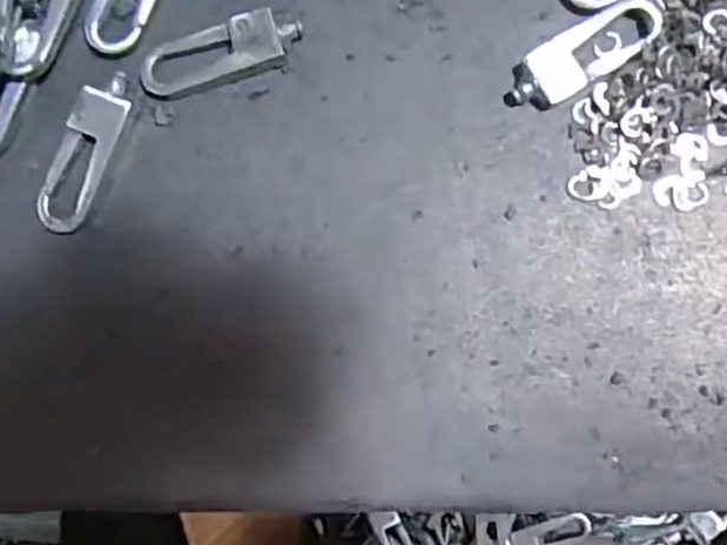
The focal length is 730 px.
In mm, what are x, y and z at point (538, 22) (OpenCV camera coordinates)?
(47, -67, 189)

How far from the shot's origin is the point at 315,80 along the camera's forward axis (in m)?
0.19

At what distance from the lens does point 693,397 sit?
0.597 feet

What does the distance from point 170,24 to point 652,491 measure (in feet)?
0.57

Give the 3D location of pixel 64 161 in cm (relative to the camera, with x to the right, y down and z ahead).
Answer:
(-7.9, -3.0, 19.4)

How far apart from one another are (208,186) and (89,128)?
3.5cm

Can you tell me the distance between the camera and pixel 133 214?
7.58 inches

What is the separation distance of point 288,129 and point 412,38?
0.136 ft

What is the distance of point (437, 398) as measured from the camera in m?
0.19

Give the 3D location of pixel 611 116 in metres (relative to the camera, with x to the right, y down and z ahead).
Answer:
(0.064, -0.040, 0.183)

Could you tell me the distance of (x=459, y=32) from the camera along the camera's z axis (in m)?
0.19

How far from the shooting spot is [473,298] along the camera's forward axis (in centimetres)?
18.8

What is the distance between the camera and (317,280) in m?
0.19

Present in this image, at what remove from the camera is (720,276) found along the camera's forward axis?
18.2cm

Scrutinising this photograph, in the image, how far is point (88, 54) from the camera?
0.20 meters

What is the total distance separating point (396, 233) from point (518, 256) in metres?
0.03

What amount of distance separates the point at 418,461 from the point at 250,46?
115mm

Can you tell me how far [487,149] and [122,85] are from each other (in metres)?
0.10
